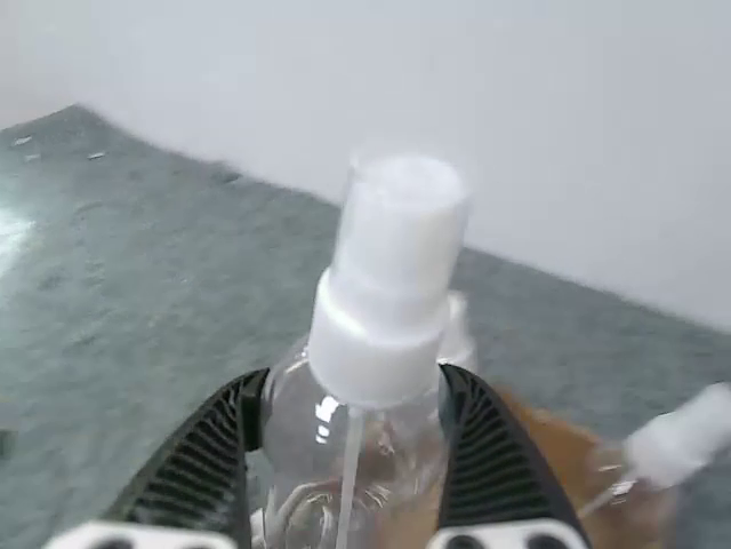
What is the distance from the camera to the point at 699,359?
47.0 centimetres

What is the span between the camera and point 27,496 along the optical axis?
34.4 cm

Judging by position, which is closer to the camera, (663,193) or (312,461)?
(312,461)

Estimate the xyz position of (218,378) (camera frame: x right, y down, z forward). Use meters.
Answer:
(-0.130, 0.085, 0.427)

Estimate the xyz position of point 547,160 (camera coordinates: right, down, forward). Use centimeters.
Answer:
(16.6, -11.0, 49.6)

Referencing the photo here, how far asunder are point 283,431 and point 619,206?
0.464 m

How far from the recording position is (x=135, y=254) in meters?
0.535

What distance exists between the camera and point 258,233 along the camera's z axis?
1.876 ft

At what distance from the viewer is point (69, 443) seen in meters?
0.375

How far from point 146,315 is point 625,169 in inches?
17.86

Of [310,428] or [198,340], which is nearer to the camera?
[310,428]

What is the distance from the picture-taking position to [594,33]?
0.404m

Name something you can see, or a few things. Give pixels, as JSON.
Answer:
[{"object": "clear bottle", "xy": [383, 344]}]

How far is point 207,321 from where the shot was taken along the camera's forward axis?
47.2cm

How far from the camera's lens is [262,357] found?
1.462ft

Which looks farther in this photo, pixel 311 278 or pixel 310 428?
pixel 311 278

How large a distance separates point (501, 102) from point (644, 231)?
0.184 m
